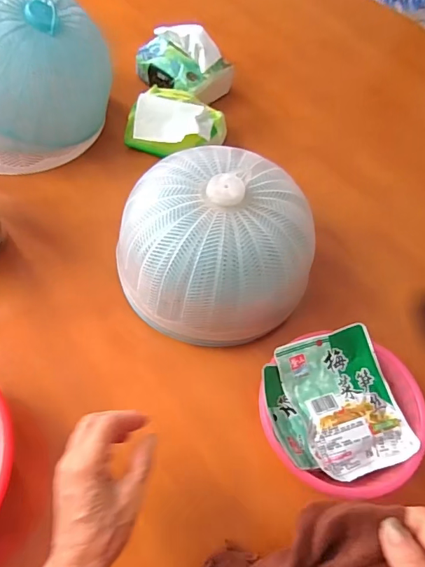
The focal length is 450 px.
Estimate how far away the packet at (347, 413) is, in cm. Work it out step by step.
Edge pixels: (307, 338), (372, 473)
Physical span ~ 15.8 cm
Apparent span = sqrt((372 - 307)**2 + (473 - 338)**2) = 150 px
Distance = focal length * physical span / apparent span = 450 * 15.8 / 150 = 47.4 cm
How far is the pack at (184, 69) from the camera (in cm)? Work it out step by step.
Edge pixels: (135, 66), (232, 66)
Physical span ~ 15.6 cm
Apparent span = 232 - 135 = 97 px
Distance = focal length * physical span / apparent span = 450 * 15.6 / 97 = 72.4 cm
